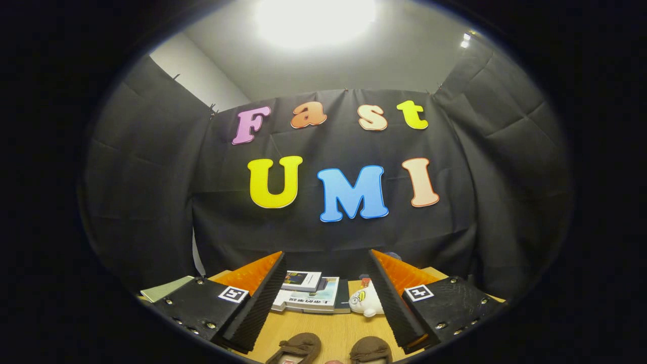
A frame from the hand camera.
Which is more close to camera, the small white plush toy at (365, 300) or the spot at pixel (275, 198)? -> The small white plush toy at (365, 300).
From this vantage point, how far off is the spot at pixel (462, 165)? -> 74.0 centimeters.
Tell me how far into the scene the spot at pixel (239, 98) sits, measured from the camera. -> 161.9 centimeters.
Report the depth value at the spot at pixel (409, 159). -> 83.3 centimeters.
